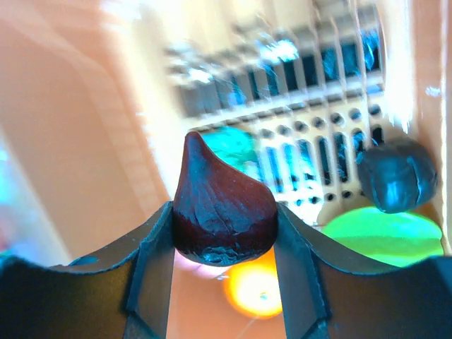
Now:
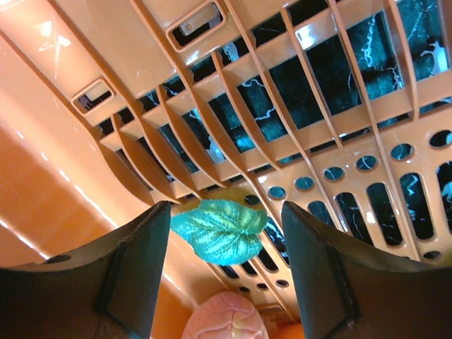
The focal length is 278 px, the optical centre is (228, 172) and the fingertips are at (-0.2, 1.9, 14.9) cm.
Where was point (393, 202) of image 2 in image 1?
[330, 151]
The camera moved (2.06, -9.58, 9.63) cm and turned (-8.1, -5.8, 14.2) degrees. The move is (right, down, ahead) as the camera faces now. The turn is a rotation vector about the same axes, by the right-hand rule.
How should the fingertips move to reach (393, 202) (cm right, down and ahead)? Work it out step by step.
In image 1: (330, 151)
Lens distortion: small
Corrected for the turn = (330, 151) rotated by (8.1, 5.8, -14.2) degrees = (352, 79)
Parallax in y = 79 − 202 = -123 px
Pixels from centre = 79 − 172 = -93 px
Depth = (focal length × move down − pixels from centre × move ahead) ÷ parallax = (278 × (-9.58) − (-93) × 9.63) ÷ (-123) = (-2663.24 − (-895.59)) ÷ (-123) = -1767.65 ÷ (-123) = 14.4 cm
Right of the camera = (x − centre x) × depth ÷ focal length = (393 − 228) × 14.4 ÷ 278 = 8.5 cm
Down from the camera = (y − centre y) × depth ÷ focal length = (202 − 172) × 14.4 ÷ 278 = 1.6 cm
Offset = (right, down, depth) − fingertips = (8.5, 1.6, 14.4) − (-0.2, 1.9, 14.9) = (8.7, -0.3, -0.5) cm
Would the fingertips close on that exact spot? no
